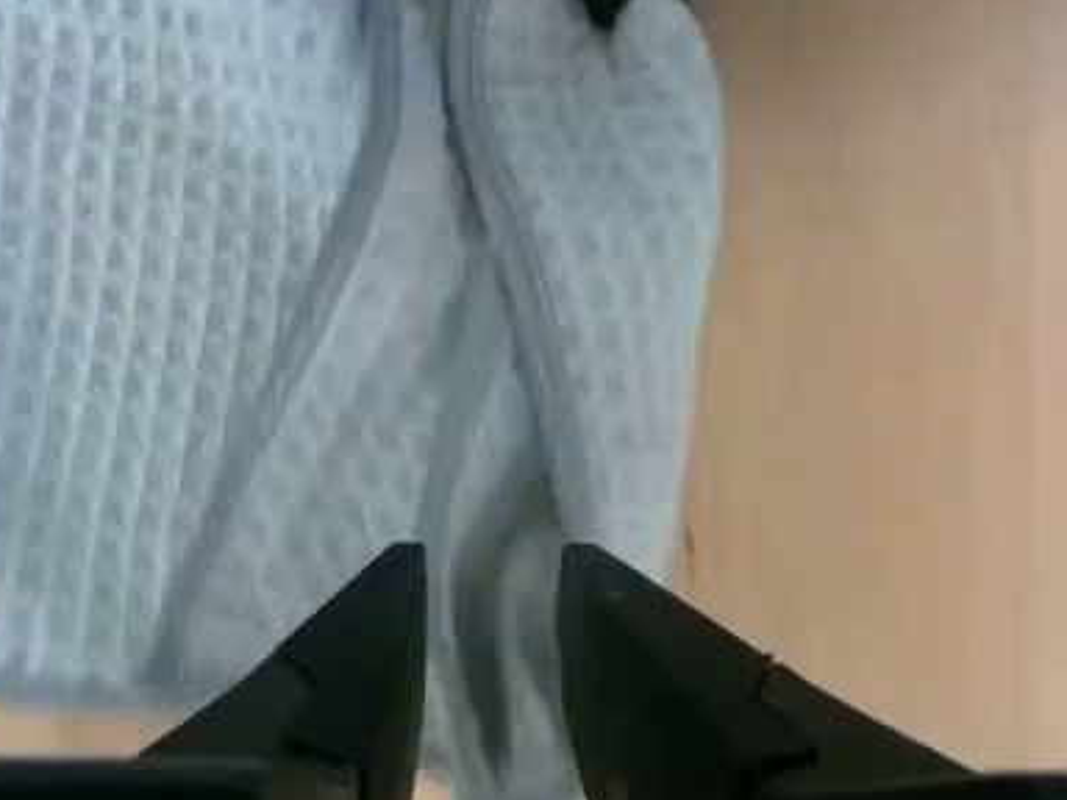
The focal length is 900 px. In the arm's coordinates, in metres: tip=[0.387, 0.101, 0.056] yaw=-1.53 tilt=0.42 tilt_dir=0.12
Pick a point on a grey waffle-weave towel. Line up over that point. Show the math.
Grey waffle-weave towel: pixel (379, 262)
Spot straight below the gripper: (479, 558)
Offset right in the image ≈ -0.018 m
Offset up in the image ≈ 0.055 m
Image right, in the arm's axes = (cos(yaw), sin(yaw)) = (cos(-1.53), sin(-1.53)) = (0.041, -0.999)
Image up, in the arm's axes = (-sin(yaw), cos(yaw)) = (0.999, 0.041)
Move = offset right × image right + offset up × image up = -0.018 × (0.041, -0.999) + 0.055 × (0.999, 0.041) = (0.054, 0.020) m
Target = tip + move = (0.387, 0.101) + (0.054, 0.020) = (0.441, 0.121) m
Length of the move = √(0.054² + 0.020²) = 0.058 m
Lined up to begin with (within 0.02 m)? 0.058 ≥ 0.02, so no
